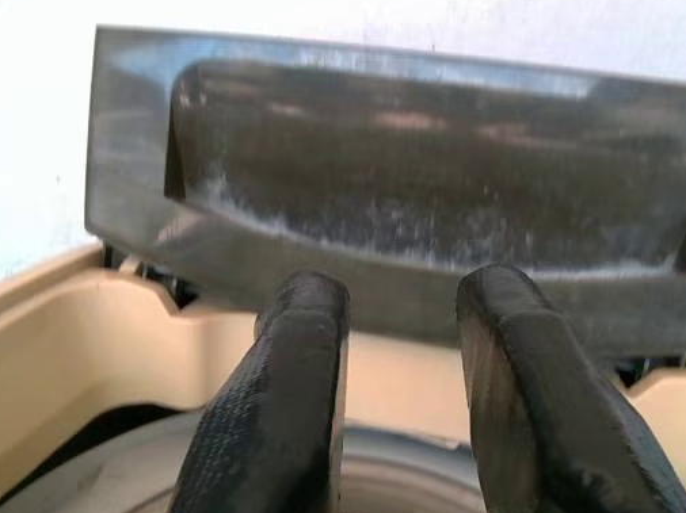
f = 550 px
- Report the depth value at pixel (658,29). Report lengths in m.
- 0.406 m
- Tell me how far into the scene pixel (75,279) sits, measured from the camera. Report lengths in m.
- 0.326 m
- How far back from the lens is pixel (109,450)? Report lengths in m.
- 0.323 m
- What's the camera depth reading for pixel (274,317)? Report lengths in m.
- 0.075 m
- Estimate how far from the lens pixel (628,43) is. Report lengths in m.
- 0.413 m
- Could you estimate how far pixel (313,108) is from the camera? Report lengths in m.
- 0.320 m
